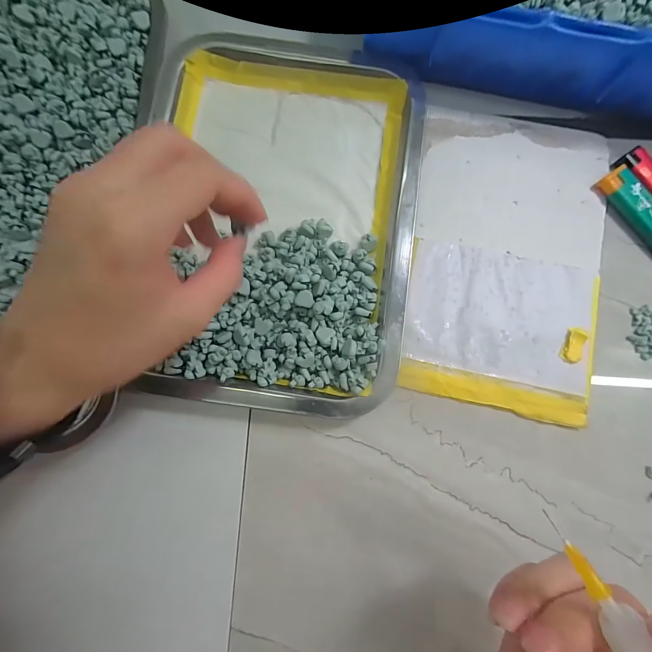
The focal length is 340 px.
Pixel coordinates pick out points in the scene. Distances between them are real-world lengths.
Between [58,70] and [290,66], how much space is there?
0.17 metres

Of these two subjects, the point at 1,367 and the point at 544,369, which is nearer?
the point at 1,367

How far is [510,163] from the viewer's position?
0.26 m

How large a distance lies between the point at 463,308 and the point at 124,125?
11.27 inches

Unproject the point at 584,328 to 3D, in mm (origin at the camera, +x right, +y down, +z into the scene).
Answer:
(177, 2, 231)

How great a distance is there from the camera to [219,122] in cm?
26.1

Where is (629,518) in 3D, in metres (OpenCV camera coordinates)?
(0.199, 0.126, 0.221)

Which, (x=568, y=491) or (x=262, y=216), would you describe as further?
(x=568, y=491)

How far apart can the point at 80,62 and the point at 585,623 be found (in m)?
0.43

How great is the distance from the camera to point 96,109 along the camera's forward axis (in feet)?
0.83

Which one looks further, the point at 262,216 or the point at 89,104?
the point at 89,104

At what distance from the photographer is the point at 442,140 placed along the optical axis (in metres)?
0.26

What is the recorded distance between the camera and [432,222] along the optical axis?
0.25 meters

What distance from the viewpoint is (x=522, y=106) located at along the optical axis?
0.850ft

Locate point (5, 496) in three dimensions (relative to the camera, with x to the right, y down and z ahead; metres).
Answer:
(-0.214, 0.114, 0.225)

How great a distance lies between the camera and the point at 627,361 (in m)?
0.23

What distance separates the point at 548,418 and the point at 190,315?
234mm

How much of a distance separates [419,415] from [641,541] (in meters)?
0.16

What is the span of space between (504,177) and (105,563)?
0.41 m

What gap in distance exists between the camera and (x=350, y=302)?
22.8 centimetres

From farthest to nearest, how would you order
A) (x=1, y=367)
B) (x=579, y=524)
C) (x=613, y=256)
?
(x=613, y=256), (x=579, y=524), (x=1, y=367)

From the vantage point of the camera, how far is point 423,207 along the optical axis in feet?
0.82

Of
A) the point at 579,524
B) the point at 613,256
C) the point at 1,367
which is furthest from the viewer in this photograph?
the point at 613,256
